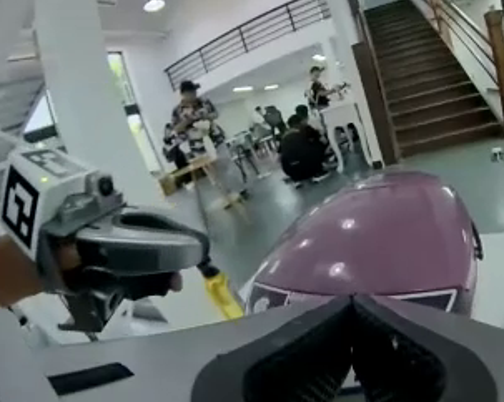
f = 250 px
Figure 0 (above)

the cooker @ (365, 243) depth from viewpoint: 0.23m
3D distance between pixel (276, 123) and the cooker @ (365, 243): 5.64m
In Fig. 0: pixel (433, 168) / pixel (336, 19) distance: 1.77m
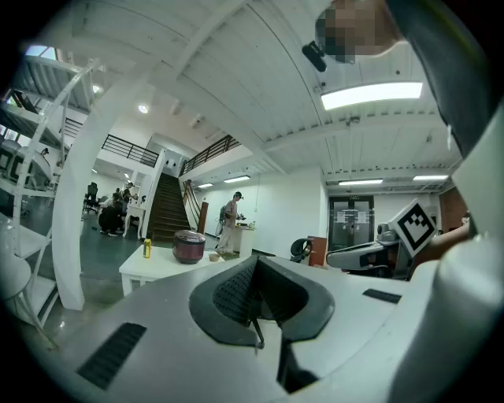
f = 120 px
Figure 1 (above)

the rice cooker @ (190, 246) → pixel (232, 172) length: 3.71m
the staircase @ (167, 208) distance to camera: 3.58m
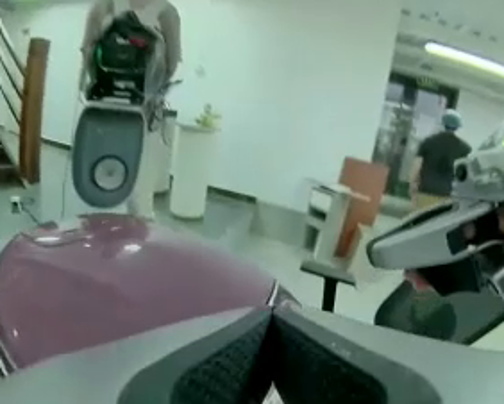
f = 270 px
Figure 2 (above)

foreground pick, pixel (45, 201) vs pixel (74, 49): pixel (45, 201)
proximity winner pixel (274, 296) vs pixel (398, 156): pixel (274, 296)
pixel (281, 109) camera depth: 2.59m
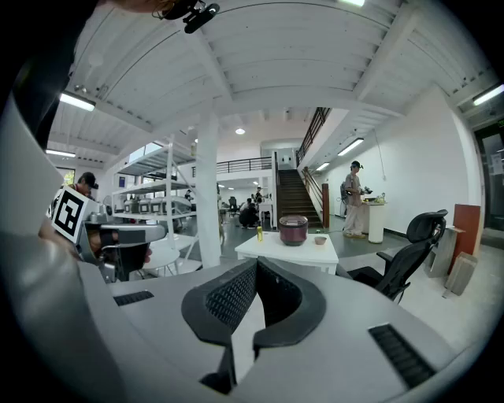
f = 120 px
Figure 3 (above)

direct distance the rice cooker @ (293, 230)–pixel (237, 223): 3.75m
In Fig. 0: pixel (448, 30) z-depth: 2.51m
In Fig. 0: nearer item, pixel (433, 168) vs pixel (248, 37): pixel (433, 168)
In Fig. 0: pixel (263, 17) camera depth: 5.87m
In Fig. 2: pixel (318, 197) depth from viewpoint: 2.29m
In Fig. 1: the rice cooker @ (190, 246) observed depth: 0.76m
